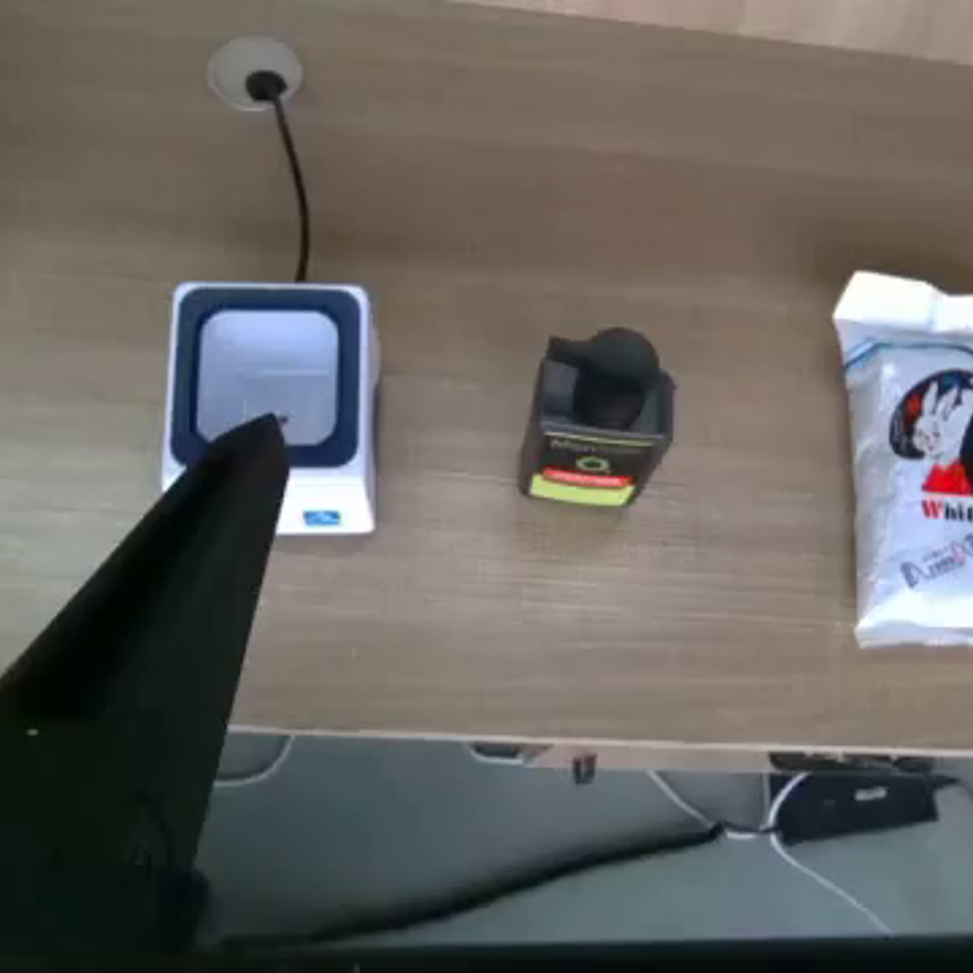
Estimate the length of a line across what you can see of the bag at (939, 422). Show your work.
True size ≈ 20.1 cm
Edges: (915, 641), (953, 297)
Apparent size = sqrt((953 - 915)^2 + (641 - 297)^2) = 346 px
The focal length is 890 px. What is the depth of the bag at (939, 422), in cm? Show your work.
Depth = focal length * true size / apparent size = 890 * 20.1 / 346 = 51.7 cm
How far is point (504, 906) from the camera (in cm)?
112.9
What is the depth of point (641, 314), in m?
0.528
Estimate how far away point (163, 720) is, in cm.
8.3
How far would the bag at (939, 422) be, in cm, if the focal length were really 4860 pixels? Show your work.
Depth = focal length * true size / apparent size = 4860 * 20.1 / 346 = 282.3 cm
